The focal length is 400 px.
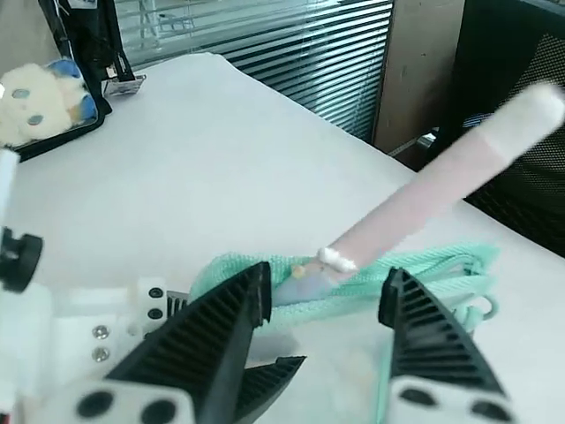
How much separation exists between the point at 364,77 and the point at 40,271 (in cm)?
101.5

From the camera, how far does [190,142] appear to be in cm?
55.1

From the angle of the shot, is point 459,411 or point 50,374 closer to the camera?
point 459,411

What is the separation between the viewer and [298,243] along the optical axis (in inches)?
17.15

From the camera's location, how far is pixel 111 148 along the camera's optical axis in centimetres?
52.7

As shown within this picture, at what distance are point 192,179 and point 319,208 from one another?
0.533 ft

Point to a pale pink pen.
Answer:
[424, 185]

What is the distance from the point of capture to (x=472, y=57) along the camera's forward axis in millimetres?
575

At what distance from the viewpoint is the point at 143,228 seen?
1.417ft

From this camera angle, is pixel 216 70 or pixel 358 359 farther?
pixel 216 70

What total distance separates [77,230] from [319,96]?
0.826m

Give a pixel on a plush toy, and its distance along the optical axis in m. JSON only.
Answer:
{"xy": [44, 101], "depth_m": 0.472}

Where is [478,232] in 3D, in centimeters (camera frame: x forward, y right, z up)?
(46.8, 21.8, -2.4)

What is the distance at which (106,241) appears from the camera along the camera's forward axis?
0.415 metres

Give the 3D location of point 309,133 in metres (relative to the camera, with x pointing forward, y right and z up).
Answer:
(0.591, 0.025, 0.117)

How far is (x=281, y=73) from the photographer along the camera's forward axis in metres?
0.999

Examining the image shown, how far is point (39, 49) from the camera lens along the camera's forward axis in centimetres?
46.4

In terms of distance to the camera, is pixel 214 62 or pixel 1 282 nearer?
pixel 1 282

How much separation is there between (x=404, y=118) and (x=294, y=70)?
457 millimetres
